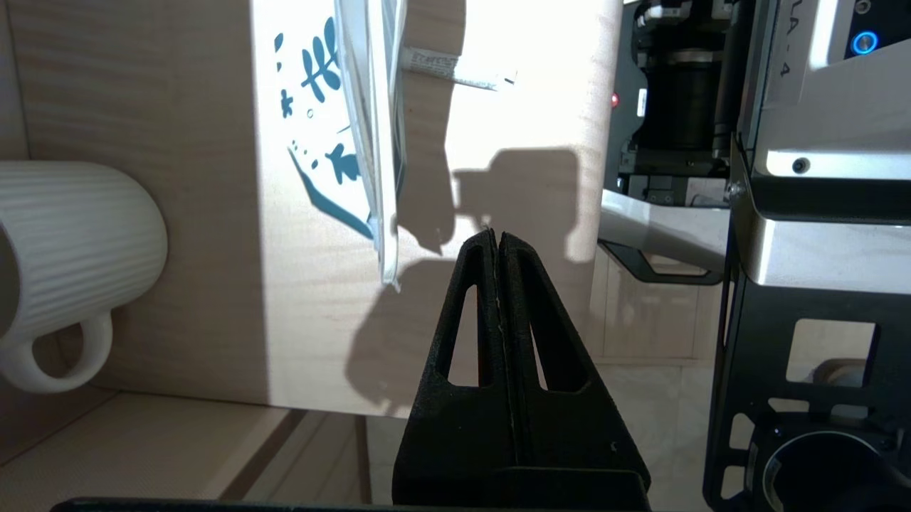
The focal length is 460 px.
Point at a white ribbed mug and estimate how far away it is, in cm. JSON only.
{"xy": [83, 237], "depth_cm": 23.3}
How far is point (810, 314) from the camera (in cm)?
35.6
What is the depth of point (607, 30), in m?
0.253
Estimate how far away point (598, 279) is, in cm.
103.5
